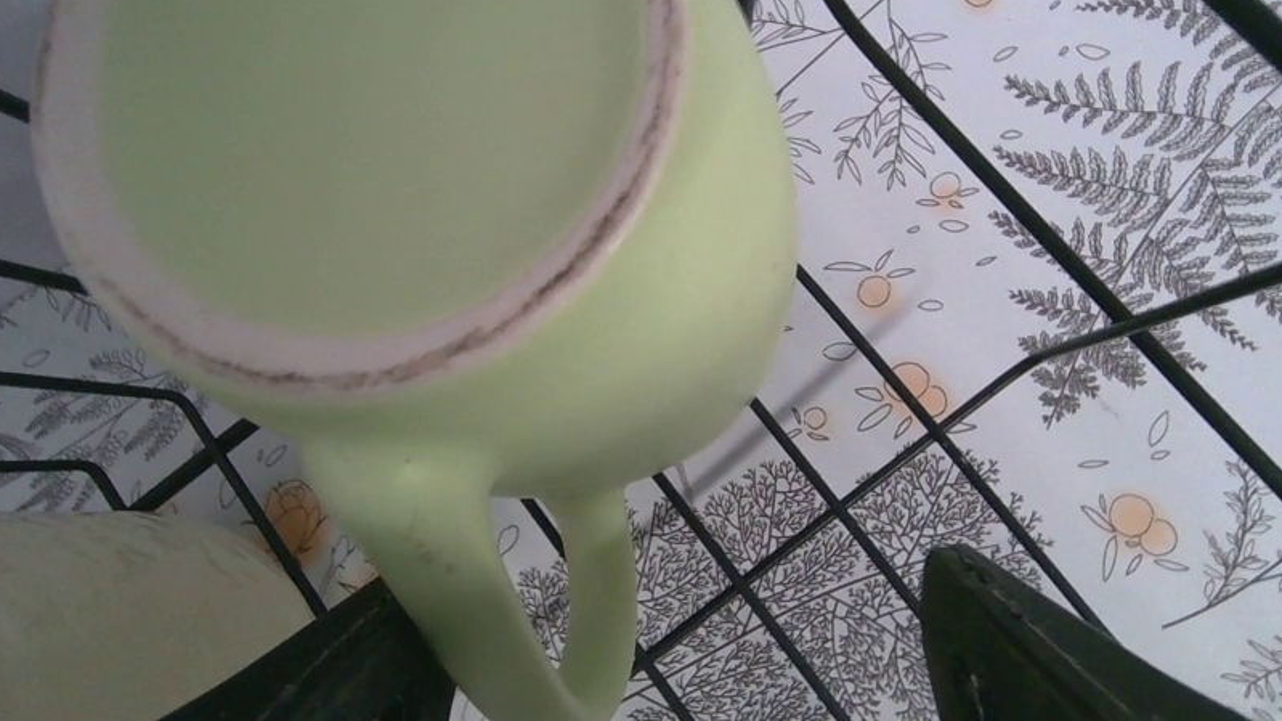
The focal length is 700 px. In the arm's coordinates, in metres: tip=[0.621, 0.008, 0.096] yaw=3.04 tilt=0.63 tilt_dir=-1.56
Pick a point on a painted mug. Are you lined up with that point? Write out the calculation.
Painted mug: at (146, 601)
Where the gripper would land if lowered straight down: (716, 533)
Offset right in the image: about -0.092 m
Offset up in the image: about -0.005 m
Image right, in the arm's axes = (cos(yaw), sin(yaw)) = (cos(3.04), sin(3.04)) = (-0.995, 0.101)
Image up, in the arm's axes = (-sin(yaw), cos(yaw)) = (-0.101, -0.995)
Move = offset right * image right + offset up * image up = -0.092 * (-0.995, 0.101) + (-0.005) * (-0.101, -0.995) = (0.092, -0.004) m
New position = tip + move = (0.621, 0.008) + (0.092, -0.004) = (0.713, 0.004) m
Distance to move = sqrt(0.092^2 + (-0.004)^2) = 0.092 m
Lined up (within 0.02 m)? 0.092 >= 0.02, so no
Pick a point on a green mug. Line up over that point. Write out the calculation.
Green mug: at (416, 166)
Where the gripper would land if lowered straight down: (716, 533)
Offset right in the image: about -0.018 m
Offset up in the image: about 0.040 m
Image right, in the arm's axes = (cos(yaw), sin(yaw)) = (cos(3.04), sin(3.04)) = (-0.995, 0.101)
Image up, in the arm's axes = (-sin(yaw), cos(yaw)) = (-0.101, -0.995)
Move = offset right * image right + offset up * image up = -0.018 * (-0.995, 0.101) + 0.040 * (-0.101, -0.995) = (0.014, -0.042) m
New position = tip + move = (0.621, 0.008) + (0.014, -0.042) = (0.635, -0.034) m
Distance to move = sqrt(0.014^2 + (-0.042)^2) = 0.044 m
Lined up already (within 0.02 m)? 0.044 >= 0.02, so no
